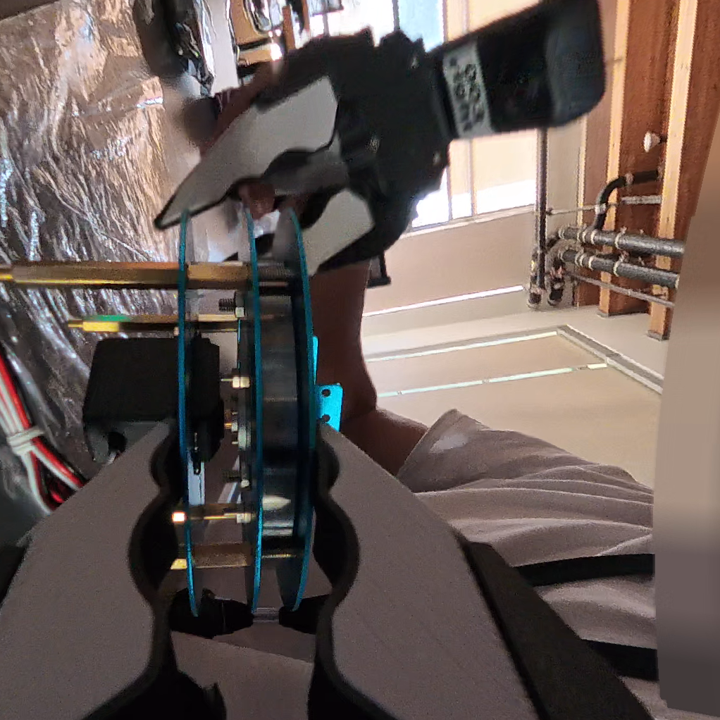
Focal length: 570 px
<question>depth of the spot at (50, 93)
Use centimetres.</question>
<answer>About 23.6 centimetres.</answer>
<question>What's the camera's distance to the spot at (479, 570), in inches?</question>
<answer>About 3.5 inches.</answer>
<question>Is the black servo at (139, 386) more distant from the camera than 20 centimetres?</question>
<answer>No.</answer>
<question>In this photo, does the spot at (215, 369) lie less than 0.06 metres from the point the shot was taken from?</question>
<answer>No.</answer>
